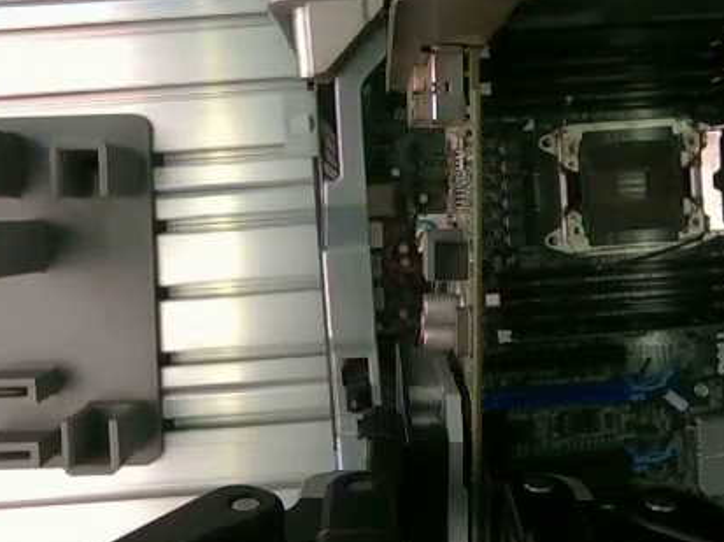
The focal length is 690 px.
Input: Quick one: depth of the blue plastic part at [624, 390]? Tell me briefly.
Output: Roughly 39.7 centimeters from the viewpoint.
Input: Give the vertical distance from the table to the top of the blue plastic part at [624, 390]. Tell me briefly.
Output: It reaches 2.2 centimeters.
